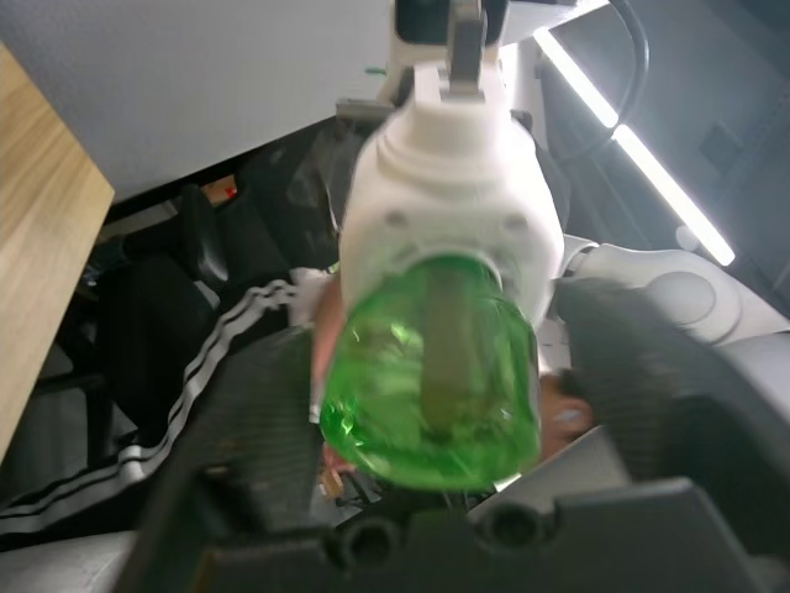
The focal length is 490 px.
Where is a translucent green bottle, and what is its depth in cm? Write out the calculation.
Location: (442, 420)
Edges: (430, 261), (430, 488)
Size in pixels = 488 − 261 = 227 px
Physical size ≈ 4.3 cm
Distance from the camera = focal length × physical size / size in pixels = 490 × 4.3 / 227 = 9.3 cm
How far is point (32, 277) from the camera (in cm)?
31.1
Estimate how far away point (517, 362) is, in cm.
9.1
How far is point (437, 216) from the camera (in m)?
0.098
